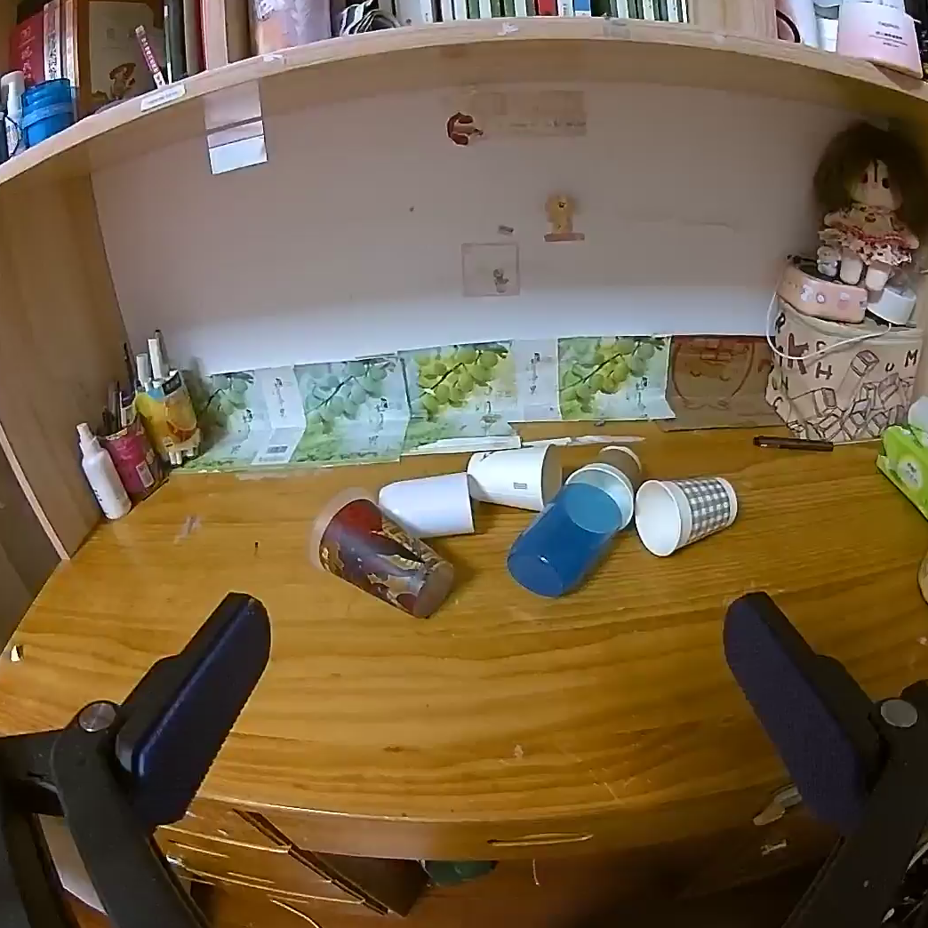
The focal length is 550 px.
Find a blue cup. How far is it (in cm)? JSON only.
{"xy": [551, 559], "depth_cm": 44.4}
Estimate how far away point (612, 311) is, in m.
0.69
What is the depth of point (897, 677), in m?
0.33
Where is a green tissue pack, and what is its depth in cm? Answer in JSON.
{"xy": [926, 459], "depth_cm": 47.7}
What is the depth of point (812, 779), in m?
0.07
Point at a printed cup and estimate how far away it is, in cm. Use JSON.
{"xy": [684, 511], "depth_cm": 46.7}
